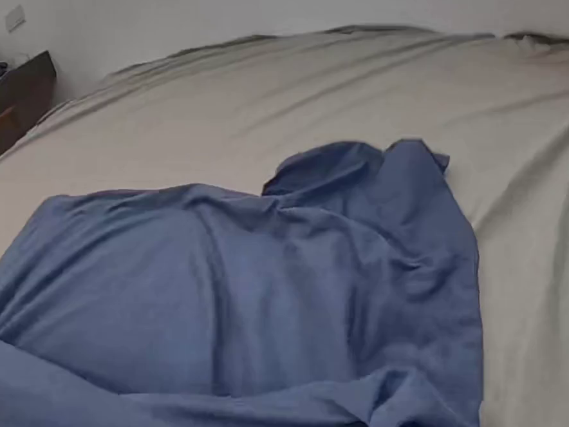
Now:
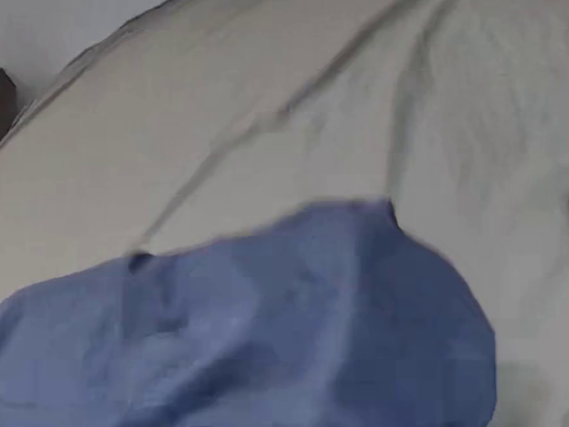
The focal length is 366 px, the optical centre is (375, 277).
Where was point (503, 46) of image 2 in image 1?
out of view
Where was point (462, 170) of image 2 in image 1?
out of view
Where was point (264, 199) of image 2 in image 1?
out of view
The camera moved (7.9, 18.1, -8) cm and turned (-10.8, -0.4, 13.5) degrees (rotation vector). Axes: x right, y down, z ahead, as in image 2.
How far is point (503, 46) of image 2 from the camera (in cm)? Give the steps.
In image 1: out of view, so can't triangulate
Depth by eye: about 33.1 cm
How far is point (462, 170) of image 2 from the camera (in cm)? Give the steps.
In image 1: out of view, so can't triangulate
Depth by eye: about 25.5 cm
